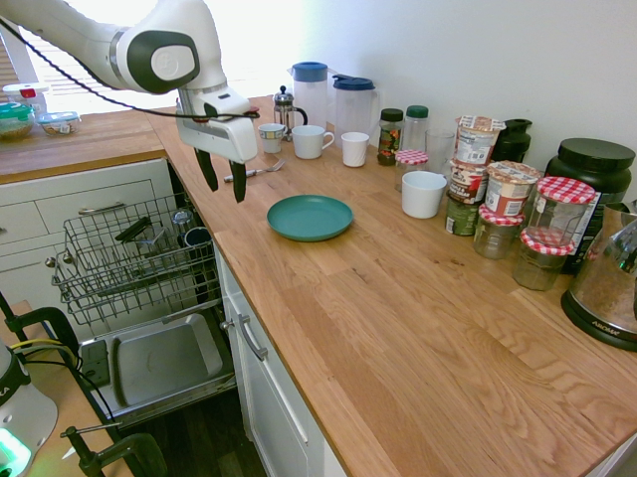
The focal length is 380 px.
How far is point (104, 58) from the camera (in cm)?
57.0
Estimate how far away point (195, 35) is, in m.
0.591
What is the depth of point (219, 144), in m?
0.693
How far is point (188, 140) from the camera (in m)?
0.759
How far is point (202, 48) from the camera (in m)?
0.606
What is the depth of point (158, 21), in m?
0.553
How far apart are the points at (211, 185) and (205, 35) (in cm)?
29.3
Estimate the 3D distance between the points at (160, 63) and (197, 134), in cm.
18.7
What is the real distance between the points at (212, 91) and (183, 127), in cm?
13.9
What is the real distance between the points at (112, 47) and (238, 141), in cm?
21.8
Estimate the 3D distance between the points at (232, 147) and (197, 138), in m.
0.107
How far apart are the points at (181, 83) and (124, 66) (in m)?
0.079
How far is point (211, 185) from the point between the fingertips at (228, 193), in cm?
4.3
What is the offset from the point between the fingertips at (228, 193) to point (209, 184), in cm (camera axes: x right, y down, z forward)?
-4.2, -2.0, 1.0
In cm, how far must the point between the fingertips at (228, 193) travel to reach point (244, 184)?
6.1
